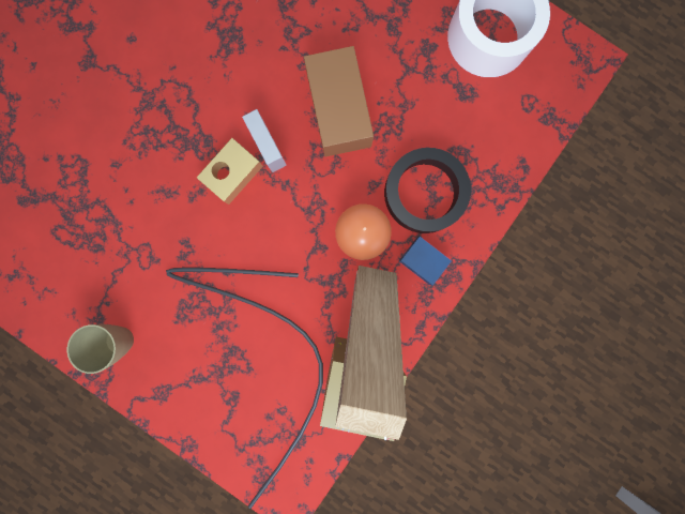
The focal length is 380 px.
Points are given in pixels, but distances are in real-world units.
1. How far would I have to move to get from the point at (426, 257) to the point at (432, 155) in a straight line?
approx. 12.7 cm
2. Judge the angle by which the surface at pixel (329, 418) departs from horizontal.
approx. 1 degree
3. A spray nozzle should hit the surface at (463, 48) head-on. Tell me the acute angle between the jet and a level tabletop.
approx. 0 degrees
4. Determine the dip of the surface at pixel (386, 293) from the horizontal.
approx. 61 degrees
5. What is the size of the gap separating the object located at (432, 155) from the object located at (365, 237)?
approx. 1.3 cm
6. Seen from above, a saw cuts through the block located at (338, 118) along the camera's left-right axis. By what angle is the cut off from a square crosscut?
approx. 13 degrees
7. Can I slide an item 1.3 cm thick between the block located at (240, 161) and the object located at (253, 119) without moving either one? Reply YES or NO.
NO
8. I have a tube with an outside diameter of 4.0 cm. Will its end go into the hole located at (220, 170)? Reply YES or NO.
NO
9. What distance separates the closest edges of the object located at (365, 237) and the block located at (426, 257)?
approx. 2.6 cm
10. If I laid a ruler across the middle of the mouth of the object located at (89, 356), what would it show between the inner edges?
approx. 5.1 cm
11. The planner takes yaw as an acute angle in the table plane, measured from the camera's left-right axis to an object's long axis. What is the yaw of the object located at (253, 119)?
approx. 62 degrees
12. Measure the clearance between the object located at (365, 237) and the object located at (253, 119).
approx. 10.0 cm
